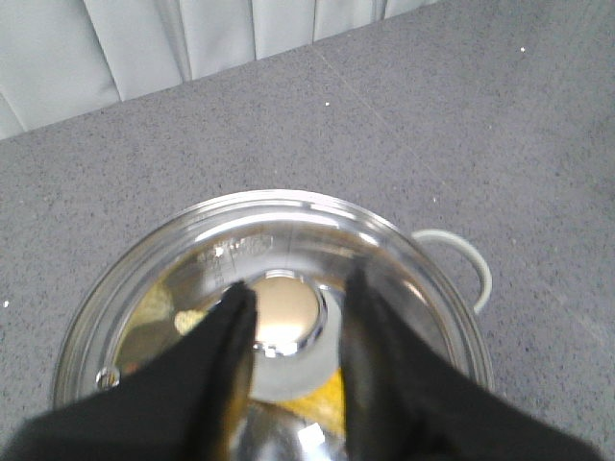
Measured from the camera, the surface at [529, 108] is 61.7 centimeters away.
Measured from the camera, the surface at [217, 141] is 57.0 centimeters away.
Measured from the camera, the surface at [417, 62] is 67.4 centimeters away.
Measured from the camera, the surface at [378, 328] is 10.1 centimeters away.
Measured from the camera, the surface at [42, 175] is 53.2 centimeters away.
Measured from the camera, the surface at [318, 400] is 29.7 centimeters away.
